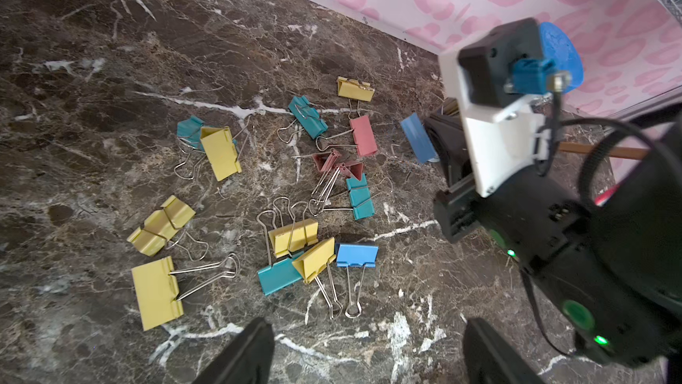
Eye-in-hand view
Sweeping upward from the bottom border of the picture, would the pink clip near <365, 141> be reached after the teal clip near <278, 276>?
yes

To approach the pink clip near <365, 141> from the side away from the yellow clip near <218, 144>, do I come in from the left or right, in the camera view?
right

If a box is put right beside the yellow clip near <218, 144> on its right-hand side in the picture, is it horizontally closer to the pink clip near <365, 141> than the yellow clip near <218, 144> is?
yes

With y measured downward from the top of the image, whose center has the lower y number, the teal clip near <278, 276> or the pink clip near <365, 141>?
the pink clip

